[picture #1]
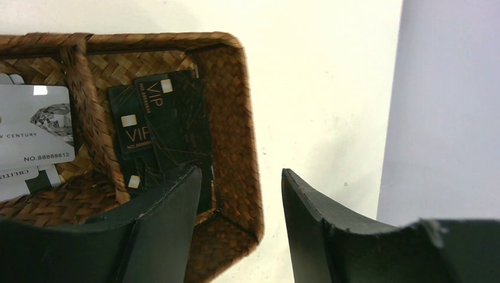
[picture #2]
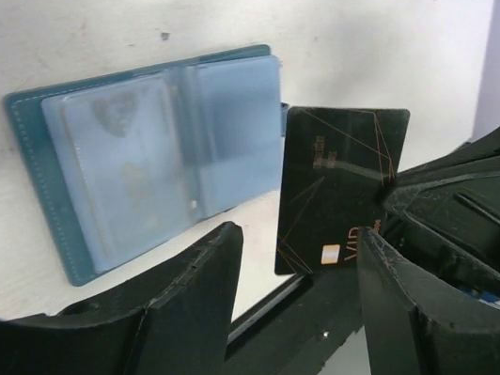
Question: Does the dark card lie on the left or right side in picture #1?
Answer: left

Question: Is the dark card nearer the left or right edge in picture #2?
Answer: right

